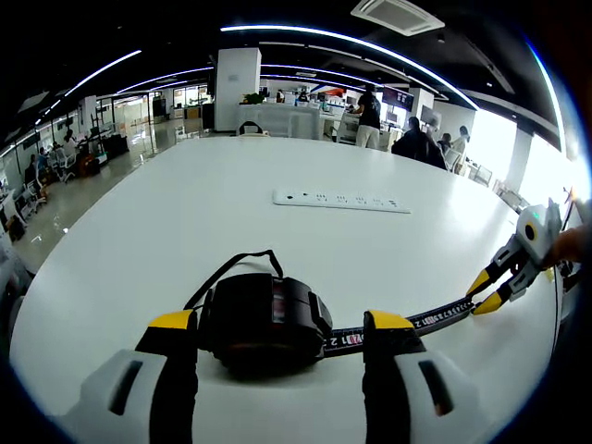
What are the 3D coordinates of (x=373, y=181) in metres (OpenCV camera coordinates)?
(0.228, -0.114, 0.487)

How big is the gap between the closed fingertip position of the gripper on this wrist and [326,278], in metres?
0.109

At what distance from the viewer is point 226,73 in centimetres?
389.0

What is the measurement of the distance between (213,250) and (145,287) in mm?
102

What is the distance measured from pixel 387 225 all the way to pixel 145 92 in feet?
23.633

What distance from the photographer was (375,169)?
588 millimetres

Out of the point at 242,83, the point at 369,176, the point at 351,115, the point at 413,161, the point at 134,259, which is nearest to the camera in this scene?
the point at 134,259

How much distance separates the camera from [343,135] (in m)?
2.819

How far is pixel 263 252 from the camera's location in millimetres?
211

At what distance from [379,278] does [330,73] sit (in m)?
6.891

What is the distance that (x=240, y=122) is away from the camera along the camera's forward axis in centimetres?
85.6

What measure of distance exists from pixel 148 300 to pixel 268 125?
3.033 feet

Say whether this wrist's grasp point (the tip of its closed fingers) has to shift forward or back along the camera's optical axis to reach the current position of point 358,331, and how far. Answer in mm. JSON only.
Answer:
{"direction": "forward", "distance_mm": 41}

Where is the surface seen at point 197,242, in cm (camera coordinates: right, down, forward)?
(-12.4, 2.6, 24.5)

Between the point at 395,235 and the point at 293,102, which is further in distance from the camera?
the point at 293,102

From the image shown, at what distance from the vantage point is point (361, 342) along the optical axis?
0.146 m

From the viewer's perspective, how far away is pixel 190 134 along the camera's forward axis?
4.164 metres

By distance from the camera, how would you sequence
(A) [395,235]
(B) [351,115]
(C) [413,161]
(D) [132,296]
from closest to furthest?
(D) [132,296]
(A) [395,235]
(C) [413,161]
(B) [351,115]

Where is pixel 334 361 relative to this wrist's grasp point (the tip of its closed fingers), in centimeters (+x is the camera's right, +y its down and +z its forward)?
(3.6, 6.2, 2.2)

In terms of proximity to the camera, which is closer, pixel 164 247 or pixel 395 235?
pixel 164 247

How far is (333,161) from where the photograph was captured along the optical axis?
60.0cm

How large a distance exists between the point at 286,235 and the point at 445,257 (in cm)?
28.1

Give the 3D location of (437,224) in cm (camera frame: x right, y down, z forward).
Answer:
(33.1, 0.1, 34.6)

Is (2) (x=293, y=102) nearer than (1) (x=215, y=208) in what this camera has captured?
No

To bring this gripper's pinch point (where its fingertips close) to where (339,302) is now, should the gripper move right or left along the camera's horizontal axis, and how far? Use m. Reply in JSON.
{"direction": "right", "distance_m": 0.051}

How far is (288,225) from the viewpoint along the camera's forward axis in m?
0.295

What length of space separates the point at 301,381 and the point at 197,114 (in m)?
6.299
